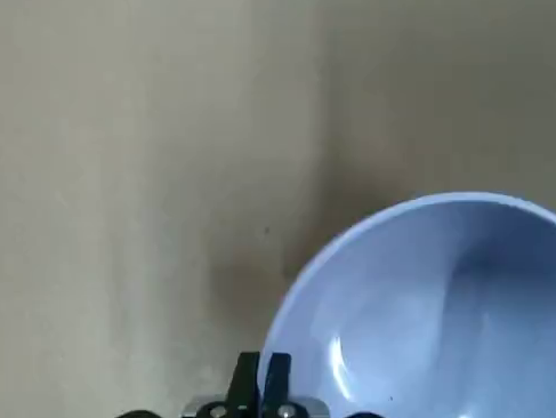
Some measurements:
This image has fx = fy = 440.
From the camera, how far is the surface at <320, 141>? Roughly 19.1 centimeters.
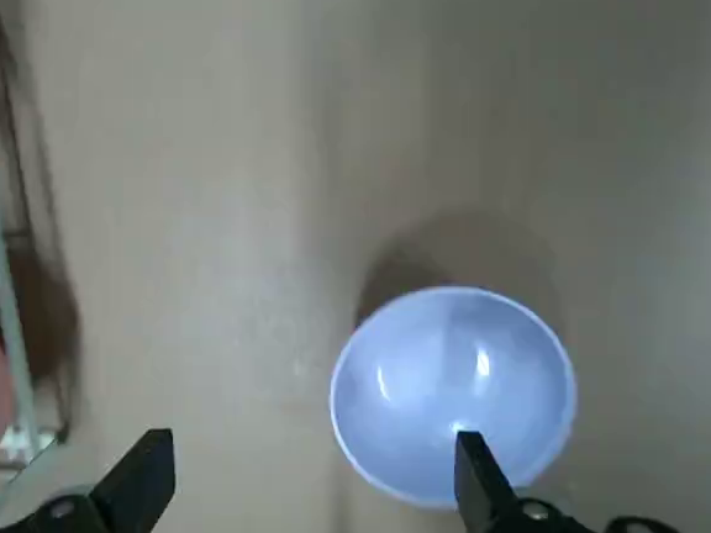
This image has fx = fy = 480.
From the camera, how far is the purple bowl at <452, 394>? Roughly 30.0 centimeters.
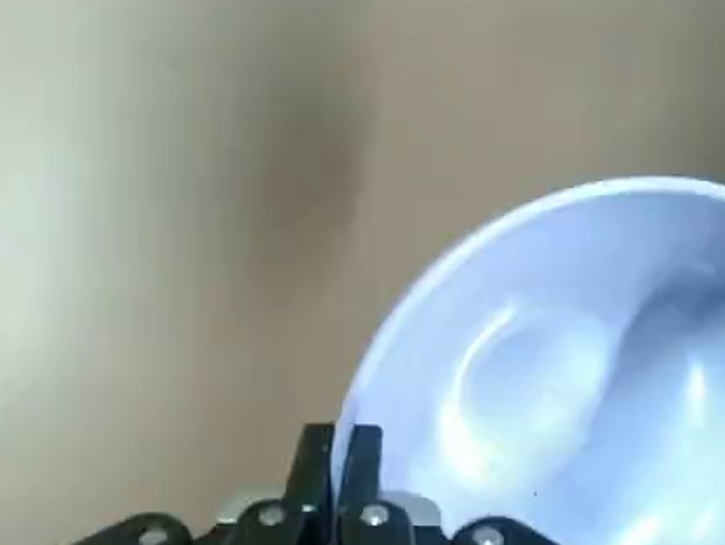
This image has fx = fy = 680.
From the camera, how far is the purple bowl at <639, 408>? Roughly 18.7 centimeters.
